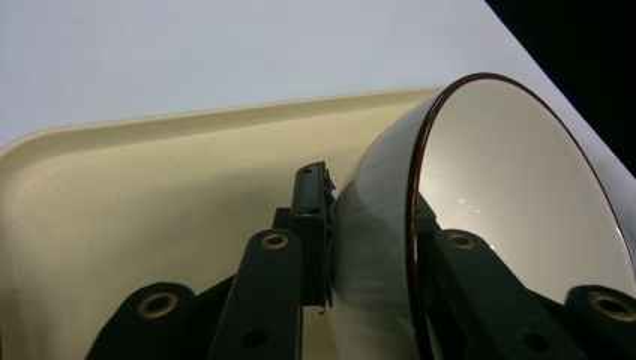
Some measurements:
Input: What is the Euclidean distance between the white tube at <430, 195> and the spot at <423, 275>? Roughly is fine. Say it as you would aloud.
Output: Not in frame.
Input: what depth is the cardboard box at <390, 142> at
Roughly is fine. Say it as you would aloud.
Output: No cardboard box in this image.
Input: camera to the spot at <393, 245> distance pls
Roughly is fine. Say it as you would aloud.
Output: Eight centimetres.
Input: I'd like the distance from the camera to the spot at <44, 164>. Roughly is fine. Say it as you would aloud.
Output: Fourteen centimetres.
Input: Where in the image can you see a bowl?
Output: <510, 186>
